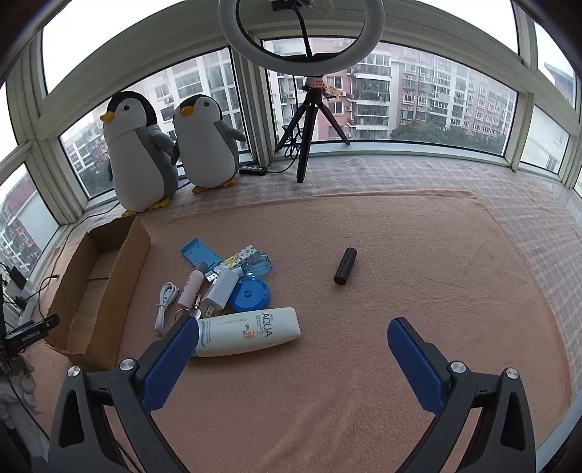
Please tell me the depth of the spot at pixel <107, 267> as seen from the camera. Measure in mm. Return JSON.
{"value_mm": 326}
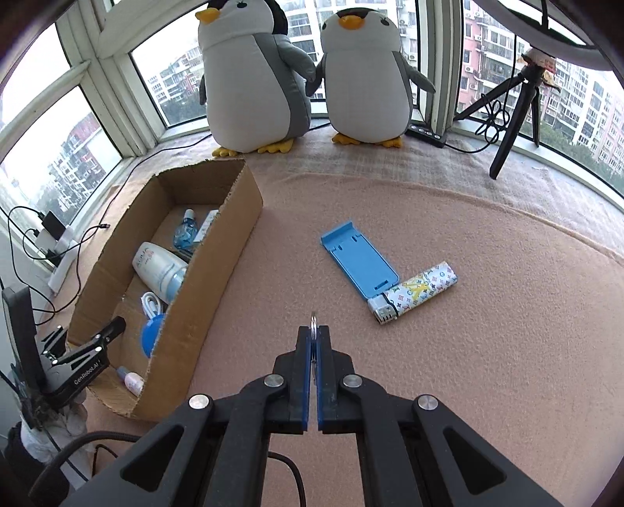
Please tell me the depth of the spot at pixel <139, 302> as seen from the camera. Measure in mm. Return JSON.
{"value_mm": 229}
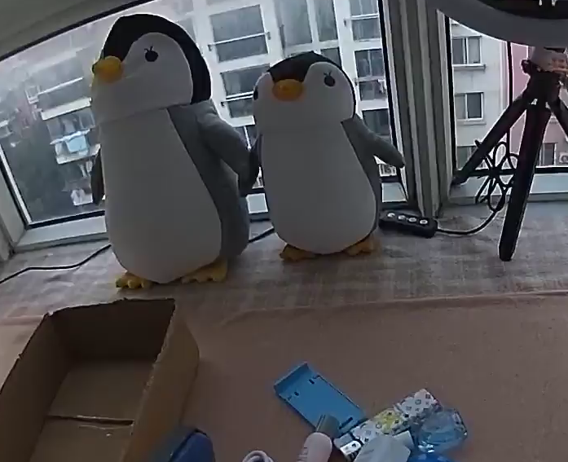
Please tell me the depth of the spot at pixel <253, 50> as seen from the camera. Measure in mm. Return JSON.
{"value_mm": 572}
